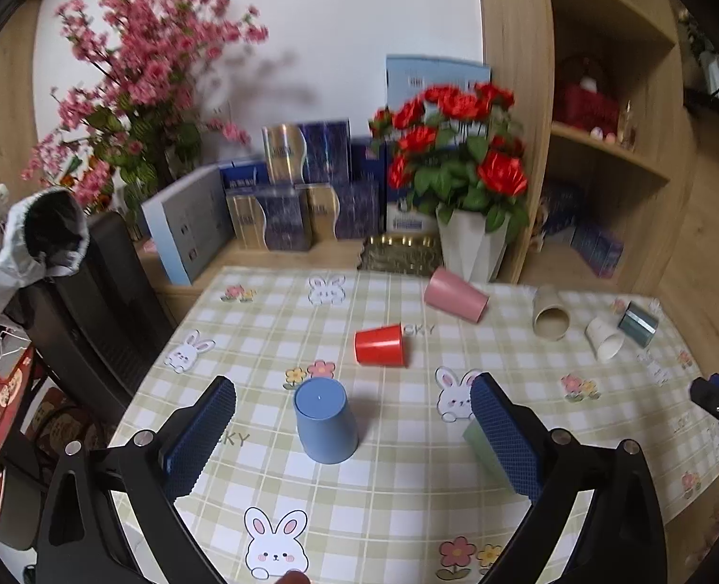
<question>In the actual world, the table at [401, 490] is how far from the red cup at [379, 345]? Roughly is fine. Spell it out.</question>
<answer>twenty centimetres</answer>
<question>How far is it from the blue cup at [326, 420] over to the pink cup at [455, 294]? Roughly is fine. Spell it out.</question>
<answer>thirty-two centimetres</answer>
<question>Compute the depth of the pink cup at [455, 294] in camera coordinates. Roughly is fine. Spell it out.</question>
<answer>forty-eight centimetres</answer>
